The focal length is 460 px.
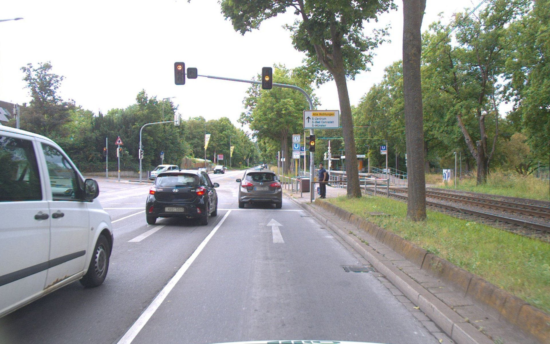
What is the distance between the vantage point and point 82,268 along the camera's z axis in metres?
5.41

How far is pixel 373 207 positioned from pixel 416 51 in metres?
5.12

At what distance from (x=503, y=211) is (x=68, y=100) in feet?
165

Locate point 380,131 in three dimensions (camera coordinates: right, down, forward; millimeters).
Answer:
(13978, -4937, 63726)

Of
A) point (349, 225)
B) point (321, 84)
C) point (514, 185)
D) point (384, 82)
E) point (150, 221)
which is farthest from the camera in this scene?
point (384, 82)

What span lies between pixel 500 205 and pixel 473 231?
12.8 meters

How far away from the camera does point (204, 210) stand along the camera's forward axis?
12453 millimetres

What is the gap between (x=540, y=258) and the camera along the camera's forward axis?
20.8ft

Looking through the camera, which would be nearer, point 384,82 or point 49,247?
point 49,247

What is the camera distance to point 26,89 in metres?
52.5

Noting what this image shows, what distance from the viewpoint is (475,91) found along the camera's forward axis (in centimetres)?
3810

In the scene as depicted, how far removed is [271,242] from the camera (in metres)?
9.84

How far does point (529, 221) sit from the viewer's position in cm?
1471

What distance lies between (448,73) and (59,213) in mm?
39228

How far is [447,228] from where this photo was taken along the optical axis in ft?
28.2

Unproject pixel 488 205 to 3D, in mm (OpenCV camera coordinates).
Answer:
(9360, 1530, 20750)

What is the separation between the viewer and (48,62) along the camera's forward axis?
5302cm

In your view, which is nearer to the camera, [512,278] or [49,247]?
[49,247]

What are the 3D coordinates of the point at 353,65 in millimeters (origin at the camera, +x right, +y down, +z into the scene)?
(2982, -3992, 18678)

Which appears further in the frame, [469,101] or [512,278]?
[469,101]

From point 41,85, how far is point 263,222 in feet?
156

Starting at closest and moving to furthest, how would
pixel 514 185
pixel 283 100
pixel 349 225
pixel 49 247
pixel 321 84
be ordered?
pixel 49 247
pixel 349 225
pixel 321 84
pixel 514 185
pixel 283 100

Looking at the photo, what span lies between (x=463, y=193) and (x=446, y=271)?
25.0 metres
